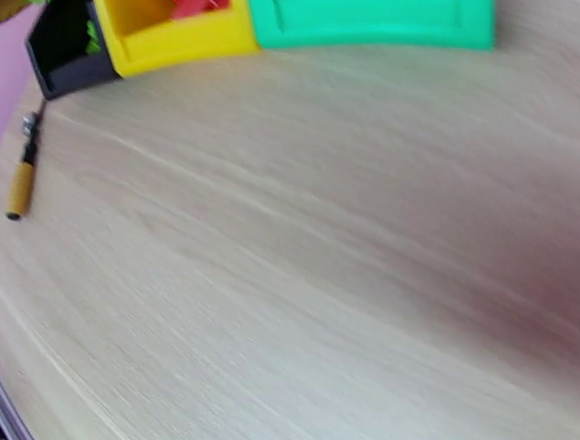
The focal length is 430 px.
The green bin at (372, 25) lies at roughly 7.1 in from the camera.
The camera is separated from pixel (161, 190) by 10.3 in.
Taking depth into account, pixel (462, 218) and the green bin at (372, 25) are 3.9 in apart.
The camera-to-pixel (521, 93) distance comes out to 7.0 in.
